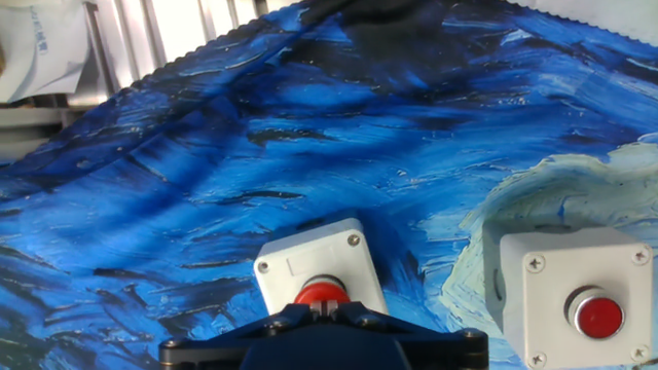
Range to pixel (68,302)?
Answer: 14in
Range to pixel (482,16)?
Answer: 13in
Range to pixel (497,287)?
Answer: 13in
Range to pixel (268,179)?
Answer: 14in
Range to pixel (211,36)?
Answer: 13in
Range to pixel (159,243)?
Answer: 14in
